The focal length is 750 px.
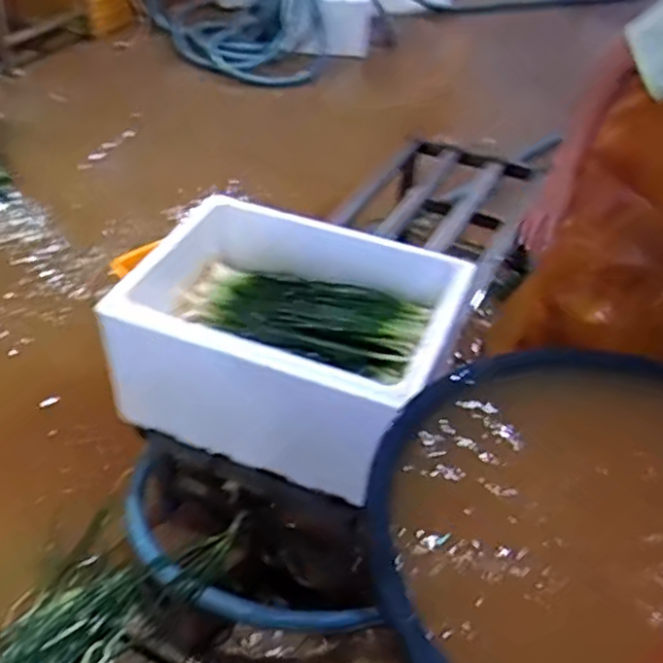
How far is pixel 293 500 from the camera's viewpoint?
1446mm

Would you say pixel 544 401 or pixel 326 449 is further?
pixel 326 449

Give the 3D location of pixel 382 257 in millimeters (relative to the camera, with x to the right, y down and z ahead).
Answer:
(99, -146, 1483)

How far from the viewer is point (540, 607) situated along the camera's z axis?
0.918m

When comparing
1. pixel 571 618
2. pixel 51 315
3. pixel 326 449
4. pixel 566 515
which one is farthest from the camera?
pixel 51 315

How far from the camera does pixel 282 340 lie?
1.523m

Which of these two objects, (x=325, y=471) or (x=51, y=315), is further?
(x=51, y=315)

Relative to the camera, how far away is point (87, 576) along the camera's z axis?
171.7cm

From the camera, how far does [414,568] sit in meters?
0.953

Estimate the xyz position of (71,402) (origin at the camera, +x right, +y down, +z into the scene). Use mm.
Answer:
(-709, 195, 2000)

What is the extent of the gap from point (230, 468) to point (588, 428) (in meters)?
0.681

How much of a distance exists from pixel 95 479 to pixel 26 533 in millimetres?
198

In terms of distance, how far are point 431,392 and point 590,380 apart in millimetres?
257

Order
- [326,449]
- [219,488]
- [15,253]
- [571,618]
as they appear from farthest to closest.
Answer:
[15,253] > [219,488] > [326,449] > [571,618]

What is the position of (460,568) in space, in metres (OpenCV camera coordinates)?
(0.166, 0.306, 0.975)

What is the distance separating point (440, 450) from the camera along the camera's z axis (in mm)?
1120

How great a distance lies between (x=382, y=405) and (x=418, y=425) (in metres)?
0.066

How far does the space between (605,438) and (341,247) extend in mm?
626

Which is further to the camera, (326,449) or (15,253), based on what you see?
(15,253)

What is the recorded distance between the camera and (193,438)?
1.447 m

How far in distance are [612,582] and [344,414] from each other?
463 mm

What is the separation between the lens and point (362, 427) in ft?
4.041

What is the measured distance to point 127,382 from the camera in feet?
4.697
